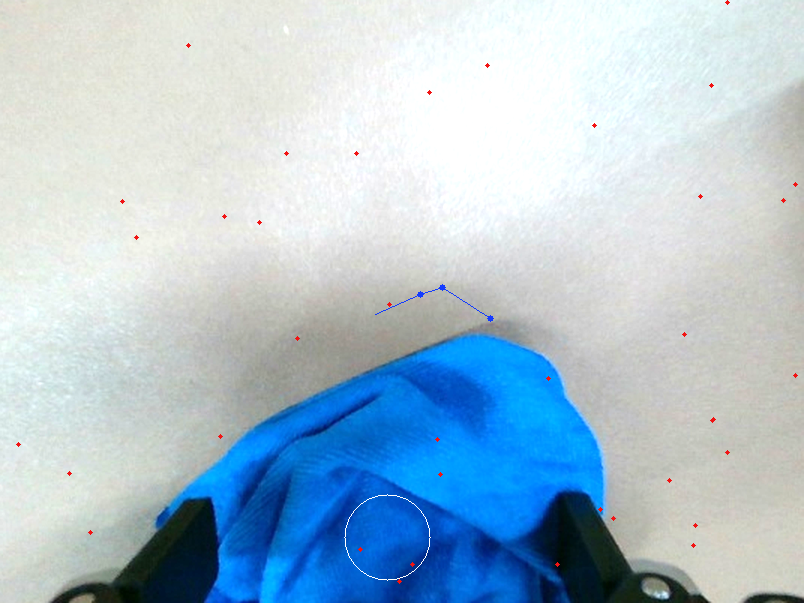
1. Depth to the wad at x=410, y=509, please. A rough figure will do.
14 cm
